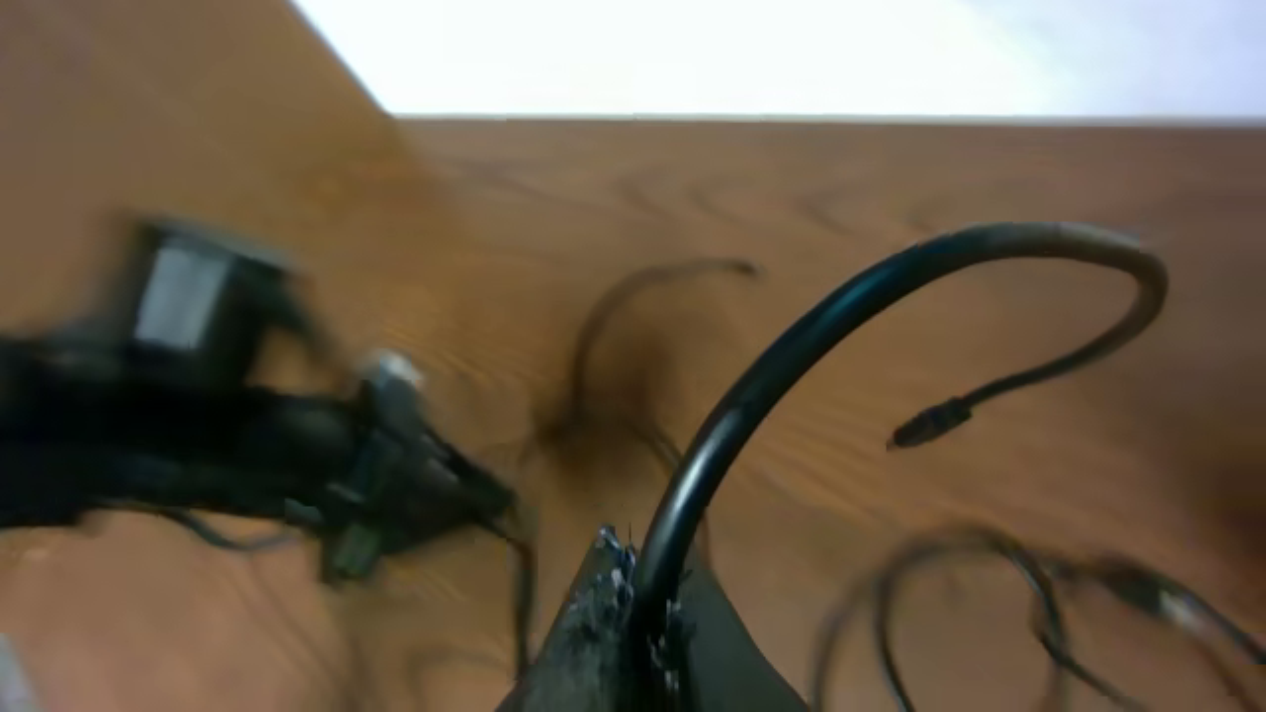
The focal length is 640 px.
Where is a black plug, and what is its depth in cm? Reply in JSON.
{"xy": [942, 416], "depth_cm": 41.1}
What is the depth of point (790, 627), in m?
0.382
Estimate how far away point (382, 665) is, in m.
0.482
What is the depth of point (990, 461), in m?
0.385
